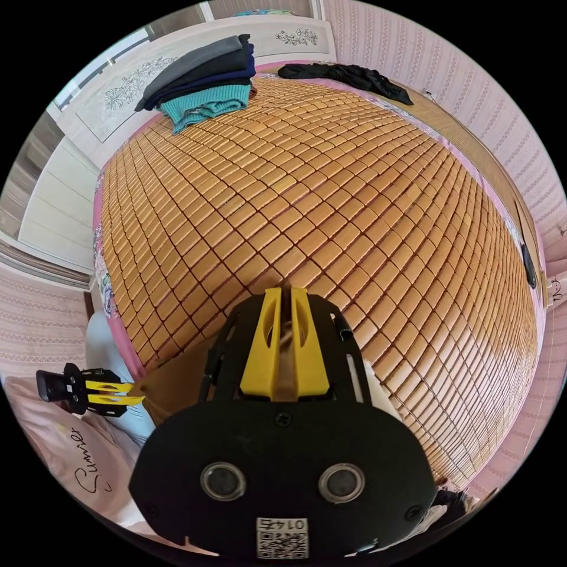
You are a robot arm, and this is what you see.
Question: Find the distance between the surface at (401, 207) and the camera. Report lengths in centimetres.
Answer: 18.4 cm

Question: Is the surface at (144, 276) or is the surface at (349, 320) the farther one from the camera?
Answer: the surface at (144, 276)

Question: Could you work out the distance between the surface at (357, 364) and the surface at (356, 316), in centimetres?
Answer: 10.7 cm

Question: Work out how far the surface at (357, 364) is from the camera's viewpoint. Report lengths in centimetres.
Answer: 6.5 cm

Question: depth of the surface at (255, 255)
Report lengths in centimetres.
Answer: 18.4 cm

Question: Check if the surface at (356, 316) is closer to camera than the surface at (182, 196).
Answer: yes

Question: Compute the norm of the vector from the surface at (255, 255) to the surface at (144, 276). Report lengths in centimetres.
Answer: 17.1 cm

